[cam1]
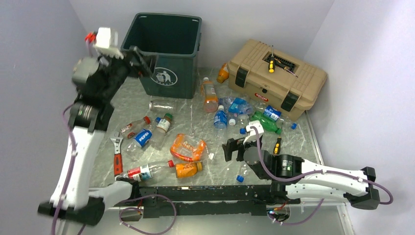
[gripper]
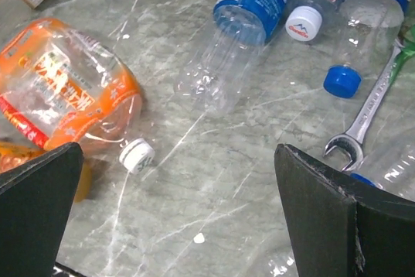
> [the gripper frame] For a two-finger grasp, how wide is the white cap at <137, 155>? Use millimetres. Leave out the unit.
30
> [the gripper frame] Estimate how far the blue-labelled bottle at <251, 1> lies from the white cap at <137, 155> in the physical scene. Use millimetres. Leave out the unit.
180
